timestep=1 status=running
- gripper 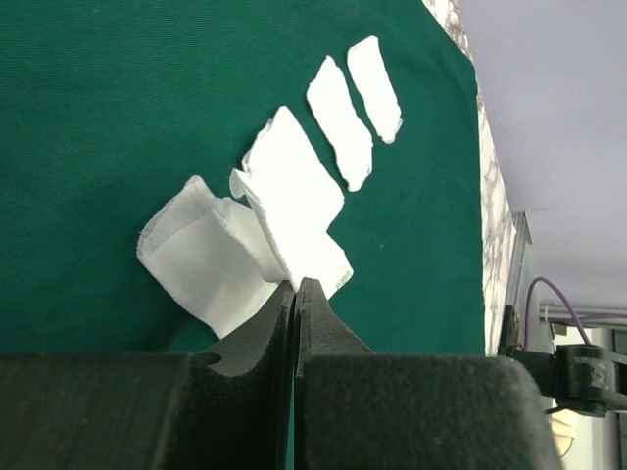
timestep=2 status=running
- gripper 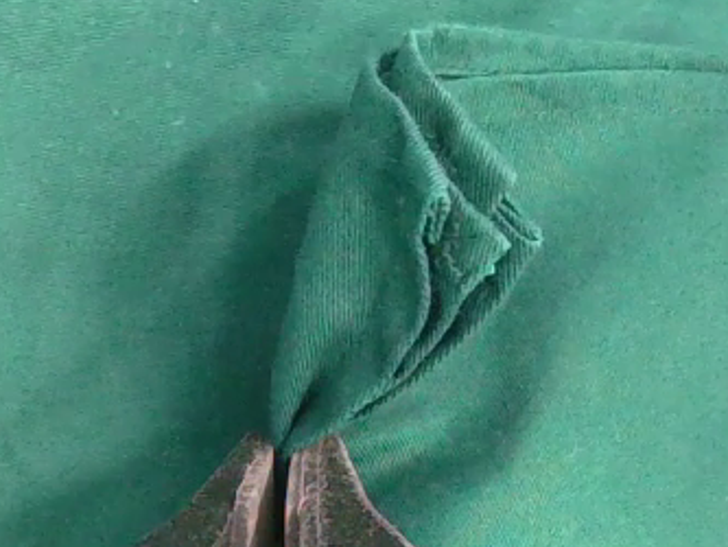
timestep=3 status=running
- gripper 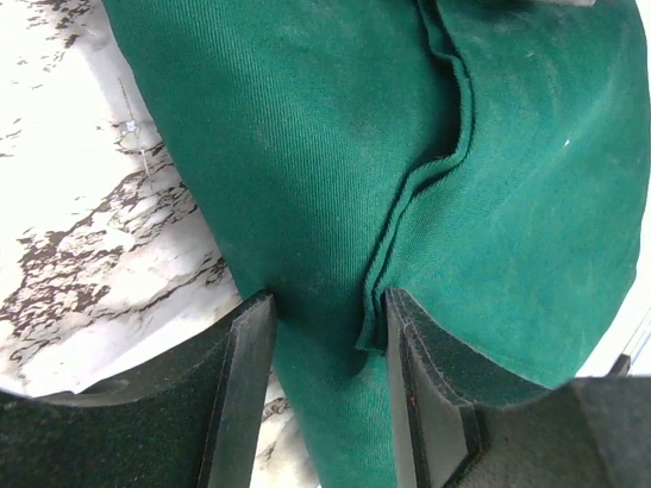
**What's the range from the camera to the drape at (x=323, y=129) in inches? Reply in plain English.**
4.7 inches from the camera.

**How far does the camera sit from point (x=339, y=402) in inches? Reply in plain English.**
Approximately 5.8 inches.

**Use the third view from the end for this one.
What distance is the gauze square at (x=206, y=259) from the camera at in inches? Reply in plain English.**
The gauze square at (x=206, y=259) sits about 6.3 inches away.

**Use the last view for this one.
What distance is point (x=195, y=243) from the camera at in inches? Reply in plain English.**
Around 6.1 inches.

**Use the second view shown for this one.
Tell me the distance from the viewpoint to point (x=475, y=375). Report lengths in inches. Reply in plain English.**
It's 7.3 inches away.

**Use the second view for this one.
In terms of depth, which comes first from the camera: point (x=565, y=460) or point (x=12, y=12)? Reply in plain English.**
Closer: point (x=12, y=12)

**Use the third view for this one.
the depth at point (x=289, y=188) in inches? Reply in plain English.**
Somewhere near 4.8 inches.

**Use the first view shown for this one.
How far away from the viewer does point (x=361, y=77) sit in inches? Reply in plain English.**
About 10.7 inches.

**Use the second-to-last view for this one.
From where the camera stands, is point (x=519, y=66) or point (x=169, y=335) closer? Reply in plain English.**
I'd say point (x=169, y=335).

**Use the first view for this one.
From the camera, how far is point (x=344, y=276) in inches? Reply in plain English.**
Maybe 6.3 inches.

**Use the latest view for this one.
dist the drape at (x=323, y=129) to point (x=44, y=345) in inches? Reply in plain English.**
It's about 3.8 inches.

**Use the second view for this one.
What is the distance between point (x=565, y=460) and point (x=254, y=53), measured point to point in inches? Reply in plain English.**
Around 4.4 inches.

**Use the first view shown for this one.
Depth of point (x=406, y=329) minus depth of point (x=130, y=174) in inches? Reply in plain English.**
Close to 7.0 inches.

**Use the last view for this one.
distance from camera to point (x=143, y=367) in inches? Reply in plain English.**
Depth: 3.4 inches.

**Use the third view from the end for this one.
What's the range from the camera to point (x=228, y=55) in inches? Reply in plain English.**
Depth: 6.9 inches.

